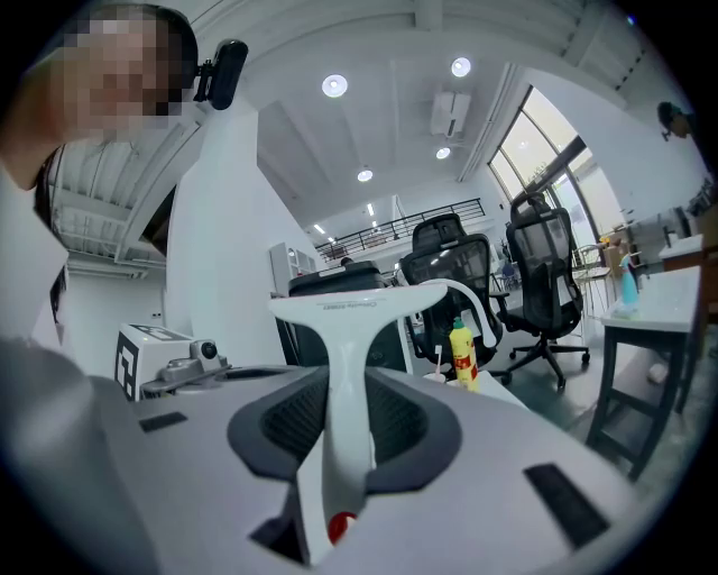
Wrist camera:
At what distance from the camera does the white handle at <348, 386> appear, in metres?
0.099 metres
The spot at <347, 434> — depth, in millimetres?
89 millimetres
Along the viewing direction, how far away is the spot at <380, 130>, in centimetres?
338.6 centimetres
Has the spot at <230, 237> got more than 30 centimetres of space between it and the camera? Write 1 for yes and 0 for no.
1
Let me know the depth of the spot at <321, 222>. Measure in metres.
5.819 metres
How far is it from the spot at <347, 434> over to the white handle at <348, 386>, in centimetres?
3.3 centimetres
